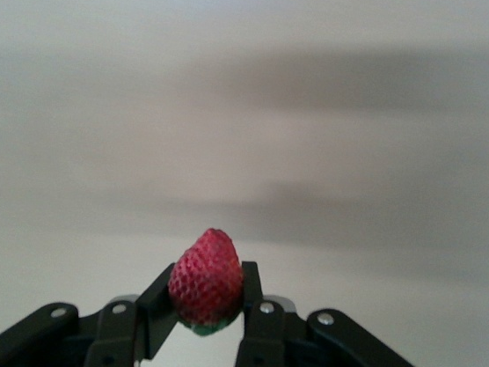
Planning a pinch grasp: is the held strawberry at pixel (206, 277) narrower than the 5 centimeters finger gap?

yes

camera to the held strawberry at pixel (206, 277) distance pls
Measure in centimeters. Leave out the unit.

12.3

